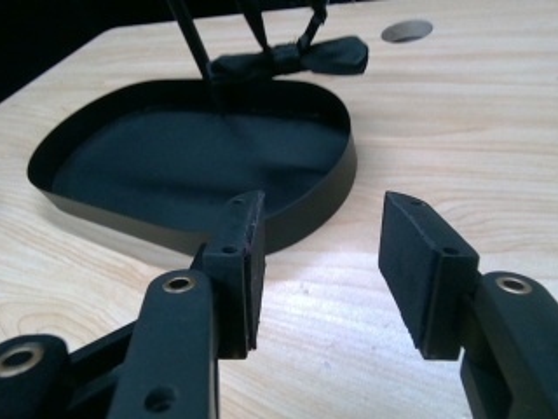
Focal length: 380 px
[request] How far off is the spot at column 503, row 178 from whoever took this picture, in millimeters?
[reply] 214
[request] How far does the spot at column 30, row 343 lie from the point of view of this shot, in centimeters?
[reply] 5.8
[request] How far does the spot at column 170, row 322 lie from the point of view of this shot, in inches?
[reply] 2.4
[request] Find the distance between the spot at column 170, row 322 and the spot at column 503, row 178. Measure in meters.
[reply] 0.215
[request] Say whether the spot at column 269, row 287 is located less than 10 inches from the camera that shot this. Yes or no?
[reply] yes
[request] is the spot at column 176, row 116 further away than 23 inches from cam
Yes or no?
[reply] no
